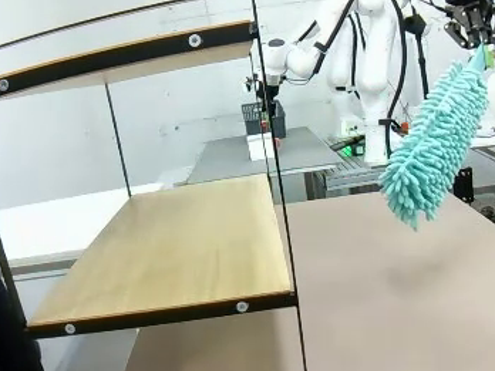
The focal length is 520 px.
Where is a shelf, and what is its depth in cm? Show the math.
Position in the image: (175, 243)
Opposite edges: (71, 268), (281, 239)
Span in the image = √((281 − 71)² + (268 − 239)²) = 212 px
Physical span ≈ 19.1 cm
Distance = focal length × physical span ÷ span in the image = 520 × 19.1 ÷ 212 = 46.8 cm
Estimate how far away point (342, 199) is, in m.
1.090
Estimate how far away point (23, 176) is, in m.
2.265
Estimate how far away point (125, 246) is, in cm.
50.1
